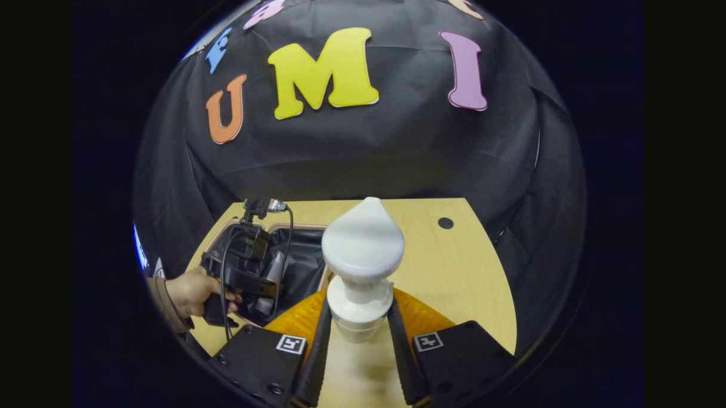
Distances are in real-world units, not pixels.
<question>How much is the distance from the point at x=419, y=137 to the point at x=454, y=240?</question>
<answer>15.1 in</answer>
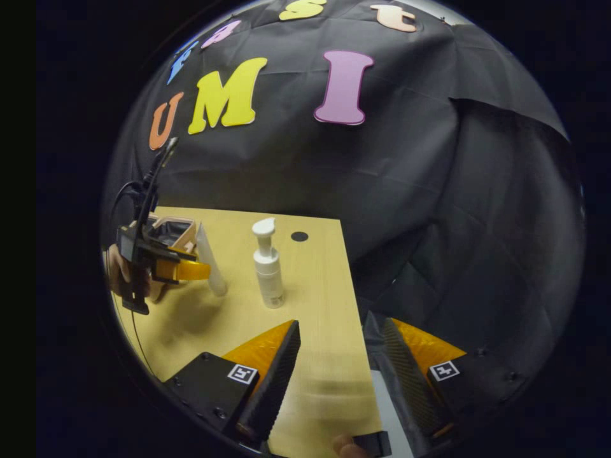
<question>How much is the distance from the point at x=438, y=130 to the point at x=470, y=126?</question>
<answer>5.2 in</answer>
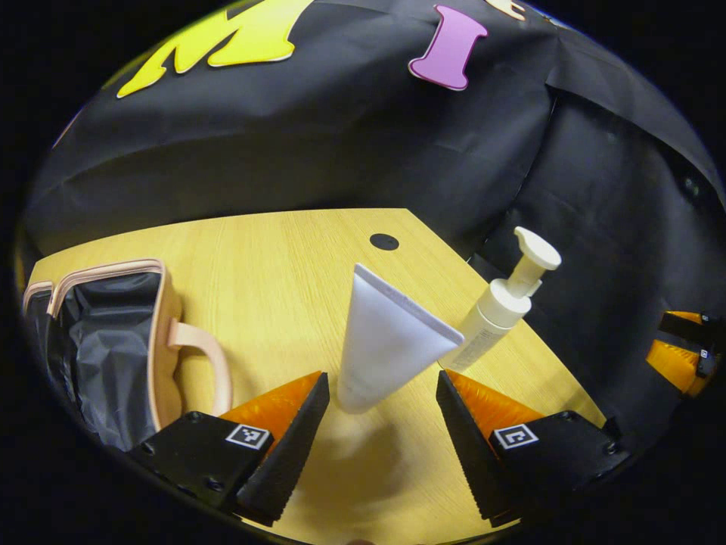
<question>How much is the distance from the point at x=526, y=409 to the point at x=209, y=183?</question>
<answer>19.0 in</answer>
